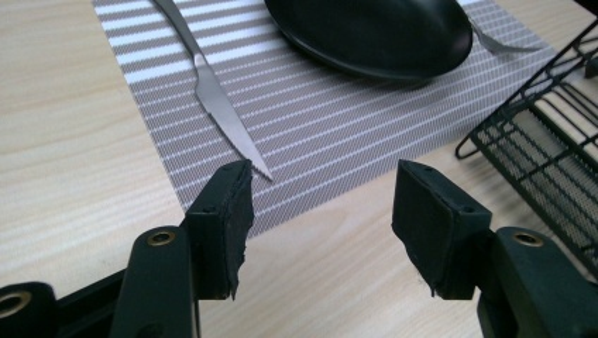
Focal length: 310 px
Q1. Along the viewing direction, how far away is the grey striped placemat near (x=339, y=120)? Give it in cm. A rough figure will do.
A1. 25 cm

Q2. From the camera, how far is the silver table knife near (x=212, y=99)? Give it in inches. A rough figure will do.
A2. 9 in

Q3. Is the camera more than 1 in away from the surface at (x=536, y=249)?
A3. Yes

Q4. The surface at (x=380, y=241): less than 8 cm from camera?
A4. No

